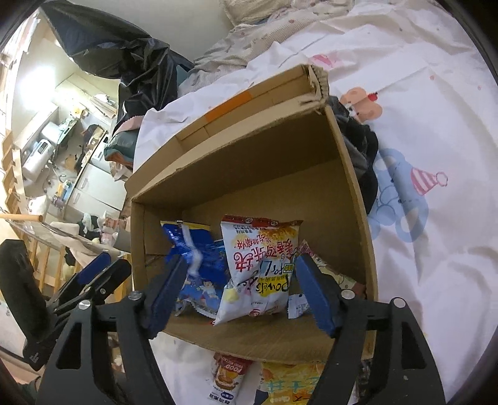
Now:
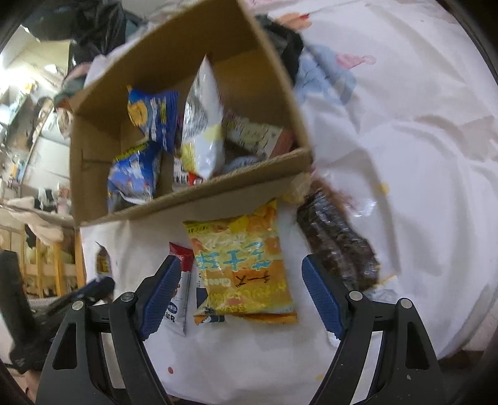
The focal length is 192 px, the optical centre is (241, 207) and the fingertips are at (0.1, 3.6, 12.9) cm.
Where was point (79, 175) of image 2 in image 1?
[143, 270]
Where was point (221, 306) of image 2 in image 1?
out of view
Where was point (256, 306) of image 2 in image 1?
out of view
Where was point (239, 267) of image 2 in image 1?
[298, 391]
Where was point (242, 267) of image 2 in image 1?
[301, 391]
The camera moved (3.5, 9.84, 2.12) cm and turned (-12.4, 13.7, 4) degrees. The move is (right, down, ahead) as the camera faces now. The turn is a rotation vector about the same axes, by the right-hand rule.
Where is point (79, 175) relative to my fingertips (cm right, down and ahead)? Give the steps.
Same point in image 1: (143, 270)
Lens distortion: too large to triangulate
Depth: about 19.8 cm
Right of the camera: about -22.9 cm
Down from the camera: about -4.6 cm
Offset = (right, down, depth) - fingertips = (-22.9, -4.6, 19.8) - (0.1, 3.6, 12.9) = (-23.0, -8.2, 6.9) cm
Between the fingers? no
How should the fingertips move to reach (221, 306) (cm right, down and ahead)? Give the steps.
Same point in image 1: out of view, so can't triangulate
Depth: about 12.8 cm
Right of the camera: about -1.5 cm
Down from the camera: about 7.3 cm
Offset = (right, down, depth) - fingertips = (-1.5, 7.3, 12.8) - (0.1, 3.6, 12.9) = (-1.6, 3.7, -0.1) cm
Between the fingers? no
